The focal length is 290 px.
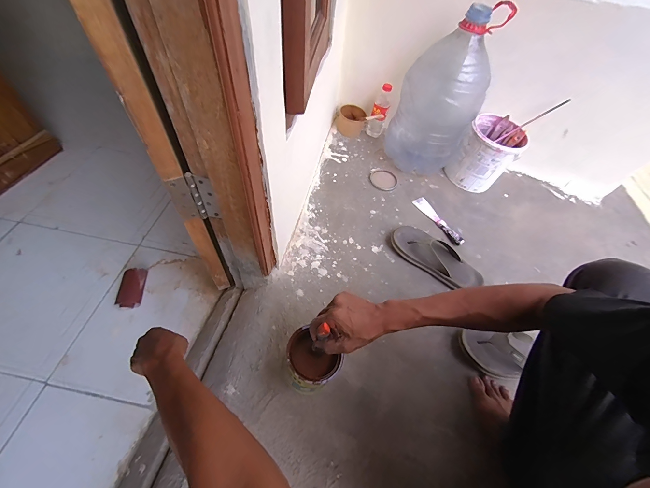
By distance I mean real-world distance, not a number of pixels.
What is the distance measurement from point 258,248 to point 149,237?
0.530m

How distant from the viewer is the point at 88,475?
596 millimetres

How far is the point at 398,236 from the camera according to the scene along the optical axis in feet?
2.683

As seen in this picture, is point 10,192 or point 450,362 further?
point 10,192

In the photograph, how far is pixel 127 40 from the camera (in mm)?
317

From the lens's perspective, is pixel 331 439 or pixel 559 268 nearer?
pixel 331 439

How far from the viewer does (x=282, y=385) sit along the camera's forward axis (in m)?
0.590

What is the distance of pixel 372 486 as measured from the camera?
0.520m

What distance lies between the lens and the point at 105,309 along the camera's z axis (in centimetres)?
77.6

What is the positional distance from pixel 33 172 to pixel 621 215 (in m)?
2.112

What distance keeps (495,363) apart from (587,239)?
0.619m

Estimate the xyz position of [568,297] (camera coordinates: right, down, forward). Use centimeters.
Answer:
(31.3, 6.9, 37.2)

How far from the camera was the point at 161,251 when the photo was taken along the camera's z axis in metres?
0.896

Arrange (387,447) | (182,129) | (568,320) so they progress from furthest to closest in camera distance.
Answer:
1. (387,447)
2. (182,129)
3. (568,320)

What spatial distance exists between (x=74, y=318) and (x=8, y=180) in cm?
59.7

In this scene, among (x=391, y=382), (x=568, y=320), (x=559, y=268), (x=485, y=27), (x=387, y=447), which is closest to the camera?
(x=568, y=320)

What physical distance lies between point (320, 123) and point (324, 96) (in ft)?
0.328

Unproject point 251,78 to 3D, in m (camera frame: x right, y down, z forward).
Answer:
(-0.093, -0.210, 0.367)

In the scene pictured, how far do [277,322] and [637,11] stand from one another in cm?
115.5

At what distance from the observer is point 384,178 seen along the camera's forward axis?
978mm

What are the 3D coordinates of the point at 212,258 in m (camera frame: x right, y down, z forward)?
(-0.259, 0.034, 0.663)

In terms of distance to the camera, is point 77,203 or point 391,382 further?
point 77,203

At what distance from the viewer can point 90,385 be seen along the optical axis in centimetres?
67.3
